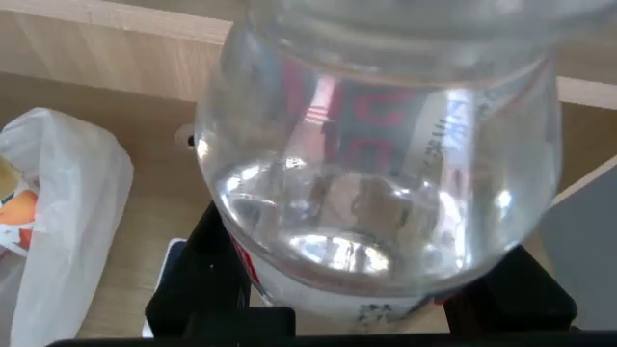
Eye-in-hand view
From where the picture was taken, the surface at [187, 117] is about 49 cm away.
